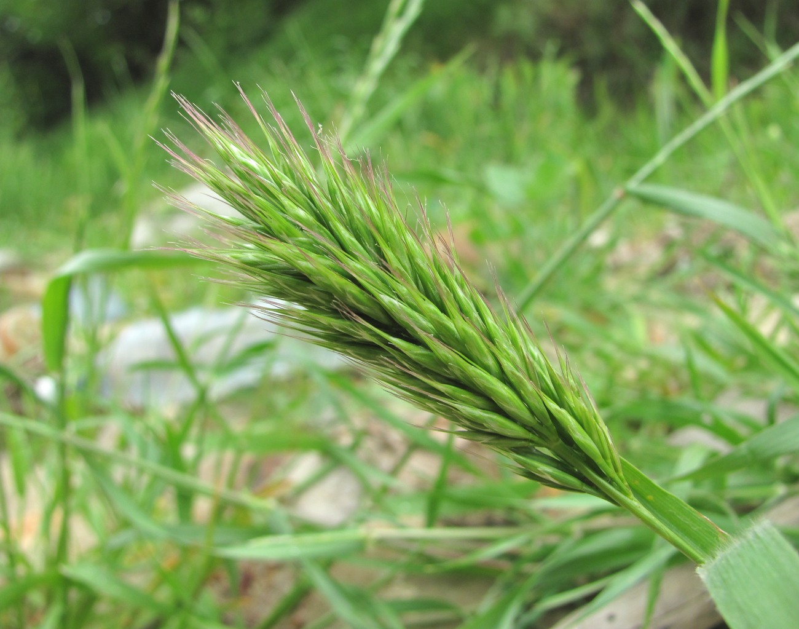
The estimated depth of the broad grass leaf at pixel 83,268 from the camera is 19.7 cm.
